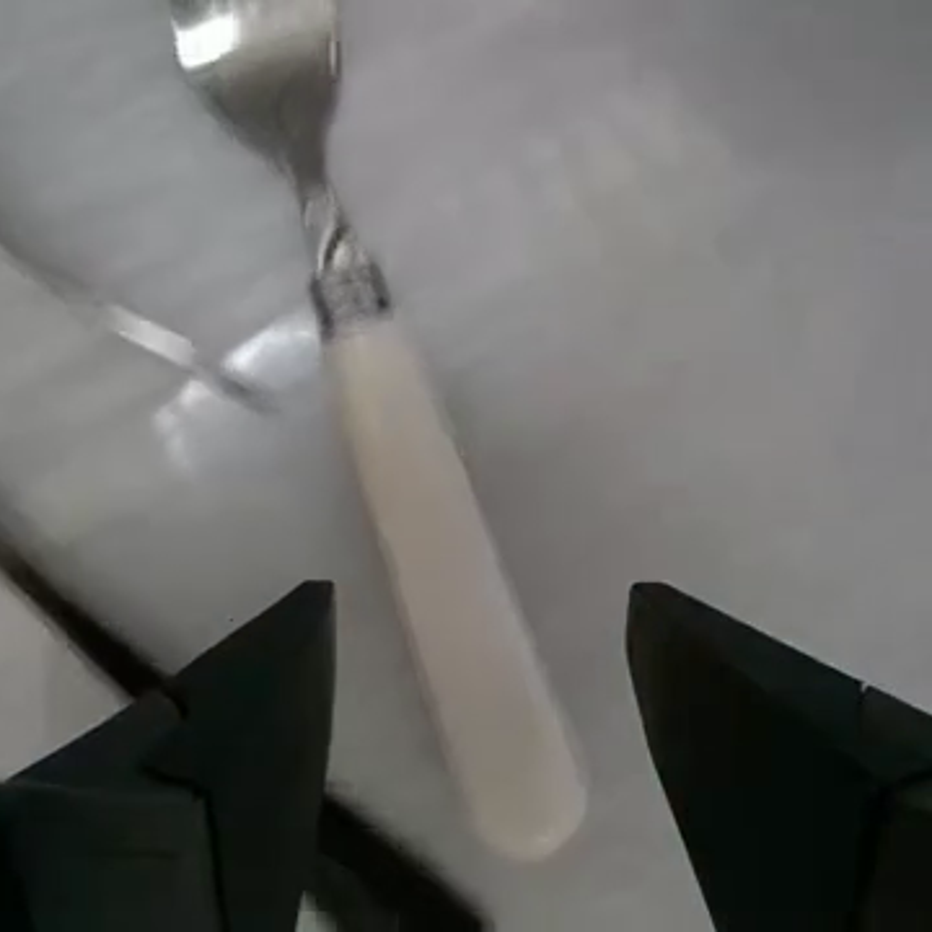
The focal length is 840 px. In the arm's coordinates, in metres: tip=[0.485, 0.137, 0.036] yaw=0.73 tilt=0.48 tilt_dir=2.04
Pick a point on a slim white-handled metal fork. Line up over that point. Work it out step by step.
Slim white-handled metal fork: at (412, 529)
Where the gripper would land: (445, 609)
Gap right in the image ~ -0.006 m
Gap up in the image ~ 0.013 m
Image right, in the arm's axes = (cos(yaw), sin(yaw)) = (cos(0.73), sin(0.73)) = (0.745, 0.667)
Image up, in the arm's axes = (-sin(yaw), cos(yaw)) = (-0.667, 0.745)
Move = gap right * image right + gap up * image up = -0.006 * (0.745, 0.667) + 0.013 * (-0.667, 0.745) = (-0.013, 0.006) m
New position = tip + move = (0.485, 0.137) + (-0.013, 0.006) = (0.472, 0.143) m
Distance to move = sqrt((-0.013)**2 + 0.006**2) = 0.014 m
Lined up before the move (within 0.02 m)? 0.014 < 0.02, so yes
